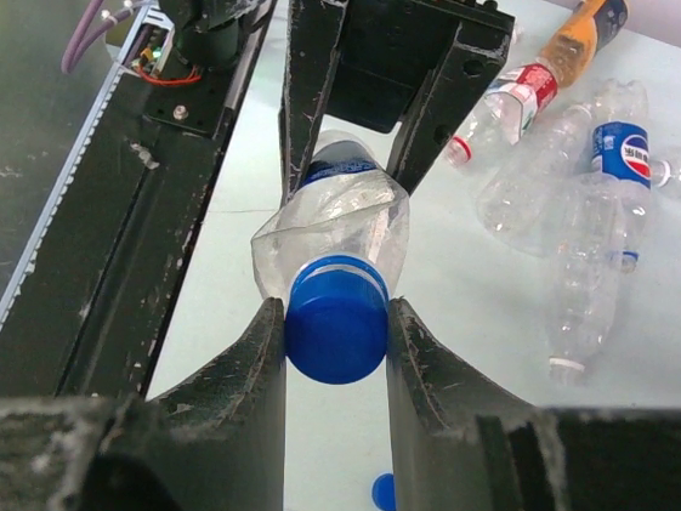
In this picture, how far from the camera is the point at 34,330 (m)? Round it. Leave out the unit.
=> 0.42
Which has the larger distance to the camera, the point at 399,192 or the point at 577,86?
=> point at 577,86
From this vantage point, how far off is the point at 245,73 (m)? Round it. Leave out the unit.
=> 0.56
